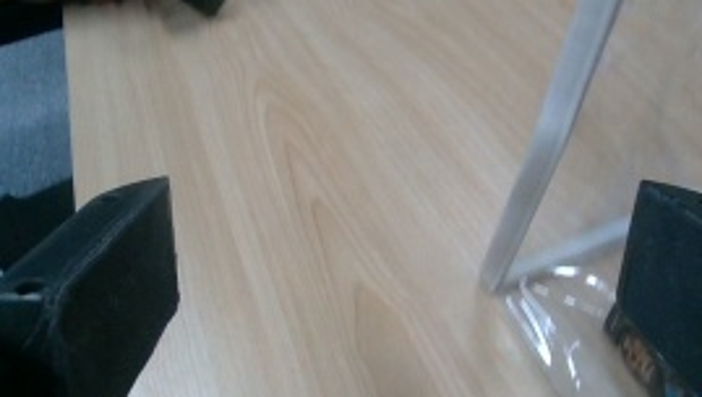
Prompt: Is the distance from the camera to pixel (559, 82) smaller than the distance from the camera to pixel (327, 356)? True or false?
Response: true

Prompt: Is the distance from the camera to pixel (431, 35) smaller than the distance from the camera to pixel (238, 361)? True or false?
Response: false

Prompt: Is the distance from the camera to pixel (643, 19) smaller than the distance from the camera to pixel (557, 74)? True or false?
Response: false

